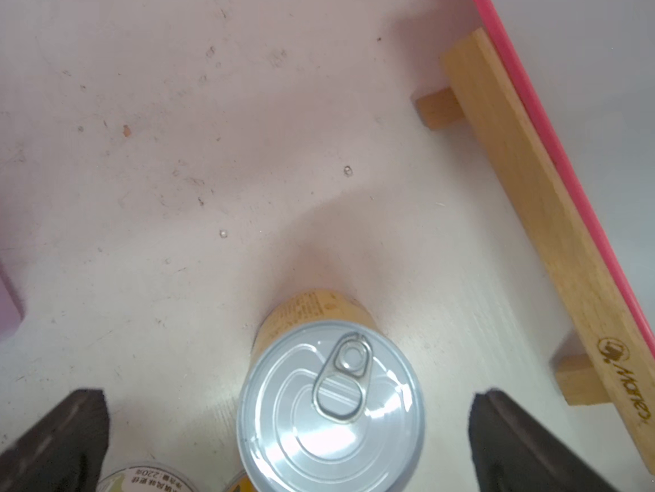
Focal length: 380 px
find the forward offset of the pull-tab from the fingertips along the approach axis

0.047 metres

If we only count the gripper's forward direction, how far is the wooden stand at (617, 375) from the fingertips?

0.050 metres

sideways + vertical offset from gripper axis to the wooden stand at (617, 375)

0.134 metres right, 0.046 metres down

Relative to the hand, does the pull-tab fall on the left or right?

right

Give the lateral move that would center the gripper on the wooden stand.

0.134 metres right

